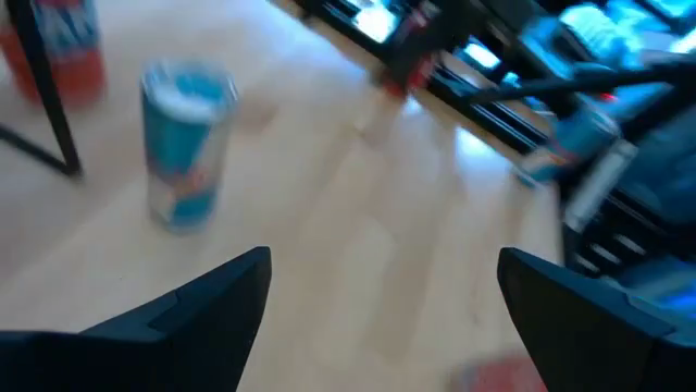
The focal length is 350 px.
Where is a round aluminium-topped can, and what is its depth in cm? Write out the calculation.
Position in the image: (187, 87)
Edges: (145, 145), (225, 145)
Size in the image = 225 - 145 = 80 px
True size ≈ 4.8 cm
Depth = focal length × true size / size in the image = 350 × 4.8 / 80 = 21.0 cm
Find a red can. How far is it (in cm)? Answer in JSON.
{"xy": [66, 16], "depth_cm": 24.7}
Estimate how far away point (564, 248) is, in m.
0.50
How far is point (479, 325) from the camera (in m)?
0.36
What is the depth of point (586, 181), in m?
0.56
